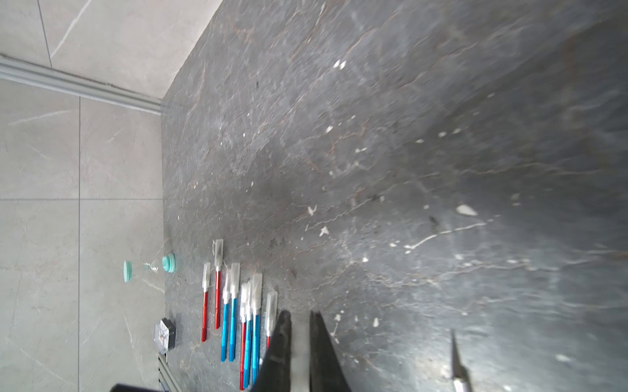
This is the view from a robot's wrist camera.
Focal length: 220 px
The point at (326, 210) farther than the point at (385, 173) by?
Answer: approx. 1.6 inches
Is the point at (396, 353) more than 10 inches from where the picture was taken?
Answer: nope
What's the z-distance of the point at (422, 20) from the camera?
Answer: approx. 5.9 inches
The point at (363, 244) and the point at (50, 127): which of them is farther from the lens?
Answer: the point at (50, 127)
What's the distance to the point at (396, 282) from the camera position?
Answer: approx. 6.4 inches
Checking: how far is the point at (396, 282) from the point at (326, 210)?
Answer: approx. 3.2 inches
